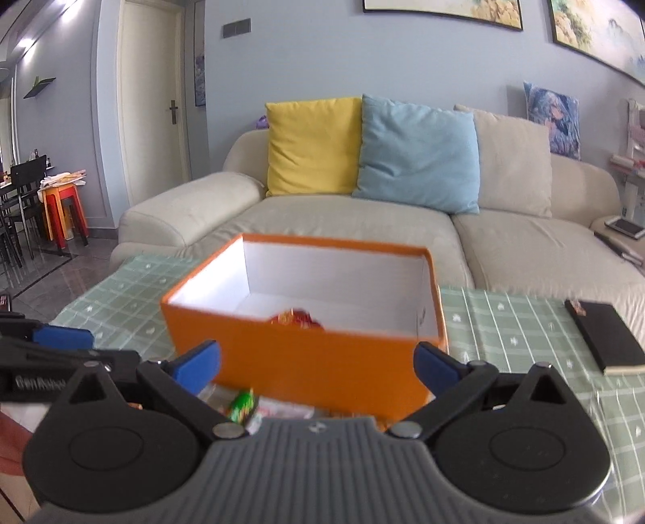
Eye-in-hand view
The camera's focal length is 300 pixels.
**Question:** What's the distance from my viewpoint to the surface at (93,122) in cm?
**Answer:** I'd estimate 158.9 cm.

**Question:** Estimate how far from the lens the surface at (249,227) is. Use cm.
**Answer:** About 82.1 cm.

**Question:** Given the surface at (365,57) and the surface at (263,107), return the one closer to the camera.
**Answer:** The surface at (365,57), I think.

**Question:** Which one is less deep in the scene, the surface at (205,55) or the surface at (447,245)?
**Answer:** Looks like the surface at (447,245).

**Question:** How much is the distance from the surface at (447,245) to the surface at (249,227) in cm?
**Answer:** Somewhere around 52.9 cm.

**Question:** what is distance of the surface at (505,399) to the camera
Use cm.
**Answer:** It's about 7.3 cm away.

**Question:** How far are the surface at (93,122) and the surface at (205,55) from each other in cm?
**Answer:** ~110.3 cm

